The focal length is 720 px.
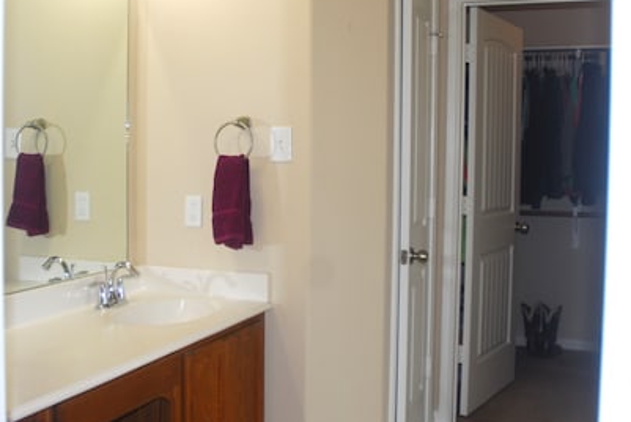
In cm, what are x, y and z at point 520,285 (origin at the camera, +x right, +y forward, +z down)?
(140, 494, 51)

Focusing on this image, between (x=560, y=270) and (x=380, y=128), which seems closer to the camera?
(x=380, y=128)

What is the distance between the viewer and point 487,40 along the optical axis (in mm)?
3619

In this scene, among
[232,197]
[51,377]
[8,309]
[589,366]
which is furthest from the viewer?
[589,366]

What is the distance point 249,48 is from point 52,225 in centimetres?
92

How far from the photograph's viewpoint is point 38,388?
161 cm

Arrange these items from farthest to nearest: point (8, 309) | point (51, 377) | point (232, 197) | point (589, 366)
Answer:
1. point (589, 366)
2. point (232, 197)
3. point (8, 309)
4. point (51, 377)

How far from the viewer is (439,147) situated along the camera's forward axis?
346 cm

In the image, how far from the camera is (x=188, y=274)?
2.72 m

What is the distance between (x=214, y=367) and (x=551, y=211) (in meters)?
3.22

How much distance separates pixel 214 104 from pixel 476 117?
146cm

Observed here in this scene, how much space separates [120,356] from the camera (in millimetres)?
1880

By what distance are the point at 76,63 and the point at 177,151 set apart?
0.49 m

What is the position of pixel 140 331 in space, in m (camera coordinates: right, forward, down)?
(-0.52, 2.17, 0.36)

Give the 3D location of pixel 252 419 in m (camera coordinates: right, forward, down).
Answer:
(-0.22, 2.57, 0.74)

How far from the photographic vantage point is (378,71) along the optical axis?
2.63m

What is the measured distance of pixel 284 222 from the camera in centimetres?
259

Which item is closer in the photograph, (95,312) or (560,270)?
(95,312)

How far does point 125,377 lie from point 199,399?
1.37 ft

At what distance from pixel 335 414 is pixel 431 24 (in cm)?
175

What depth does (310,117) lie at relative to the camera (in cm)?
253

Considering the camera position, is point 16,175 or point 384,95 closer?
point 16,175

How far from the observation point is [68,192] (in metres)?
2.43
